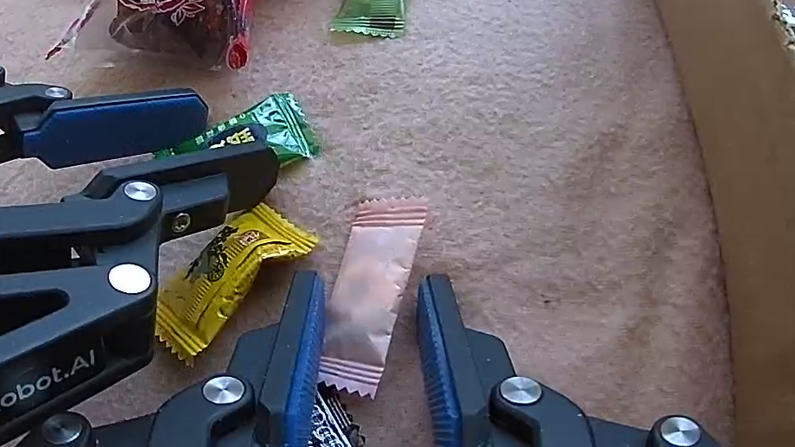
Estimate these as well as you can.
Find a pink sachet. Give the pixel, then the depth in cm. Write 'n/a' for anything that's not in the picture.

(374, 284), 12 cm

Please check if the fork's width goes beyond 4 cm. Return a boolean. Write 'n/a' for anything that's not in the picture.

n/a

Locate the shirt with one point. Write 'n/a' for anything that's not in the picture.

n/a

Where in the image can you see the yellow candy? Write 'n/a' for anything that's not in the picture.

(229, 273)

